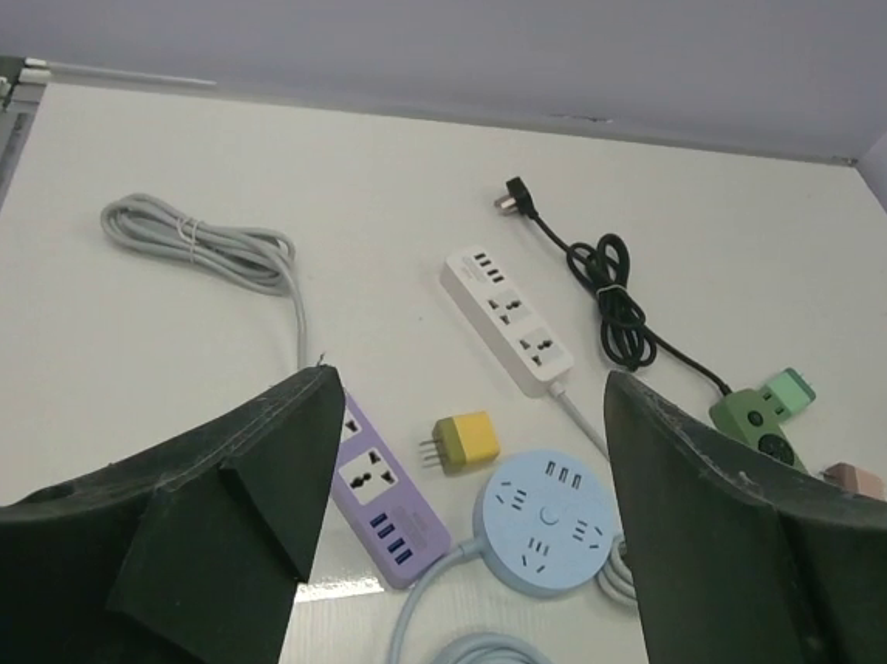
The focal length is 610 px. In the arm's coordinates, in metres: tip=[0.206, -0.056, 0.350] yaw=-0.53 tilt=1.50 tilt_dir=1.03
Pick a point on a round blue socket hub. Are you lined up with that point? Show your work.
Round blue socket hub: at (542, 516)
Going straight down, the gripper lands at: (353, 606)
Offset right in the image ~ 0.132 m
Offset up in the image ~ 0.067 m
Image right, in the arm's axes = (cos(yaw), sin(yaw)) = (cos(-0.53), sin(-0.53)) = (0.863, -0.506)
Image up, in the arm's axes = (-sin(yaw), cos(yaw)) = (0.506, 0.863)
Move = offset right * image right + offset up * image up = 0.132 * (0.863, -0.506) + 0.067 * (0.506, 0.863) = (0.148, -0.009) m
Target = tip + move = (0.206, -0.056) + (0.148, -0.009) = (0.354, -0.065) m
Distance to move = sqrt(0.148**2 + (-0.009)**2) = 0.148 m
Lined up (within 0.02 m)? 0.148 >= 0.02, so no
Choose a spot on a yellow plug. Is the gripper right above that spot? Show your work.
Yellow plug: at (463, 441)
Going straight down, the gripper lands at: (353, 606)
Offset right in the image ~ 0.068 m
Offset up in the image ~ 0.121 m
Image right, in the arm's axes = (cos(yaw), sin(yaw)) = (cos(-0.53), sin(-0.53)) = (0.863, -0.506)
Image up, in the arm's axes = (-sin(yaw), cos(yaw)) = (0.506, 0.863)
Move = offset right * image right + offset up * image up = 0.068 * (0.863, -0.506) + 0.121 * (0.506, 0.863) = (0.120, 0.070) m
Target = tip + move = (0.206, -0.056) + (0.120, 0.070) = (0.326, 0.014) m
Distance to move = sqrt(0.120**2 + 0.070**2) = 0.139 m
Lined up (within 0.02 m)? 0.139 >= 0.02, so no
